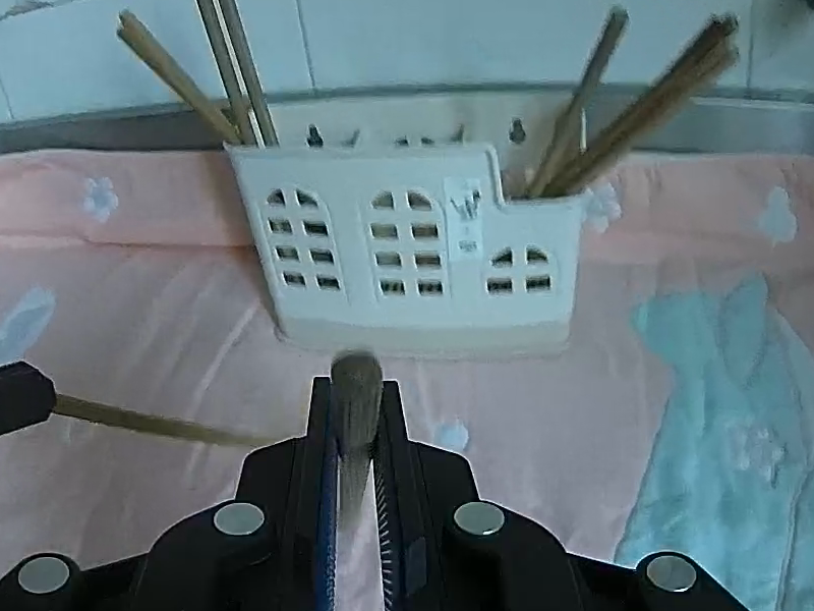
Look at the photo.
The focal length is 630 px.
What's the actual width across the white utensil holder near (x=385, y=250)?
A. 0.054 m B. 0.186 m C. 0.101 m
B. 0.186 m
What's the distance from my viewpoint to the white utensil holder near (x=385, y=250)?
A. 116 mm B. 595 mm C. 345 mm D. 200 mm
C. 345 mm
